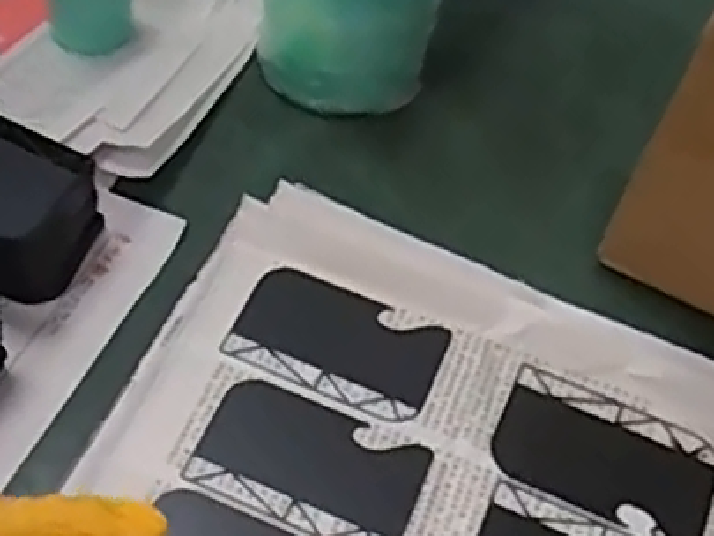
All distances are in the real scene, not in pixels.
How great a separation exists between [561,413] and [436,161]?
0.457 feet

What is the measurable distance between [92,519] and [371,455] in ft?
0.521

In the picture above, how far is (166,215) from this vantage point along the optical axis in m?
0.444

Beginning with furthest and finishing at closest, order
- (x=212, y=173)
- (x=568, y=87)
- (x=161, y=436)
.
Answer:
1. (x=568, y=87)
2. (x=212, y=173)
3. (x=161, y=436)

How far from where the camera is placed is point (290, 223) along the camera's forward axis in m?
0.445

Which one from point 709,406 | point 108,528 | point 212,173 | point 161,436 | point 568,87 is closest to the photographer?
point 108,528

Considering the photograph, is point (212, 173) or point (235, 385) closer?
point (235, 385)

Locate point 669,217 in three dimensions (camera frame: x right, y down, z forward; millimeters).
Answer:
(126, -20, 434)

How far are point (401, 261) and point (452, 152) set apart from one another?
0.265ft

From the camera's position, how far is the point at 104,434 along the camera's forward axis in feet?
1.238

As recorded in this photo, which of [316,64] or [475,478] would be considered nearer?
[475,478]

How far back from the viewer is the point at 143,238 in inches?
17.43

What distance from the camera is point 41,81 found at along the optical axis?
48.2cm

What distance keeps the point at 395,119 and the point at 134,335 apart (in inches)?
7.05

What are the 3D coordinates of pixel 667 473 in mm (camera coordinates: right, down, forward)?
(119, 80, 406)

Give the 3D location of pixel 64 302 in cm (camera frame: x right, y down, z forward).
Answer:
(-12.3, 1.4, 41.8)

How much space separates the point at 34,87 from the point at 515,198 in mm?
235

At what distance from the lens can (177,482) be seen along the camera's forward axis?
0.369 meters

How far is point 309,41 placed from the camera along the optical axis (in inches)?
18.68

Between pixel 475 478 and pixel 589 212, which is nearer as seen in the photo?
pixel 475 478

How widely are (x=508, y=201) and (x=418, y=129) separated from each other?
57 millimetres

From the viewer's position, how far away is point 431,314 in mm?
434

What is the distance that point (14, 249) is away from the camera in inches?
14.88
